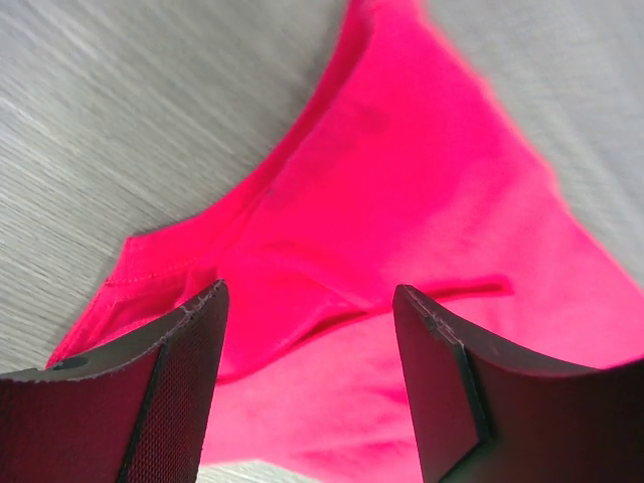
camera to the red cloth at <403, 221> distance pls
Answer in m.
0.185
What is the Euclidean distance between the red cloth at <403, 221> and the surface at <236, 335>, in m?
0.092
how far between the surface at <311, 272> and the surface at <608, 69>
Answer in m.
0.170
What's the depth to the surface at <236, 335>, in m?
0.178
Estimate how far from the lens the surface at <608, 69> is. Answer in m.
0.186
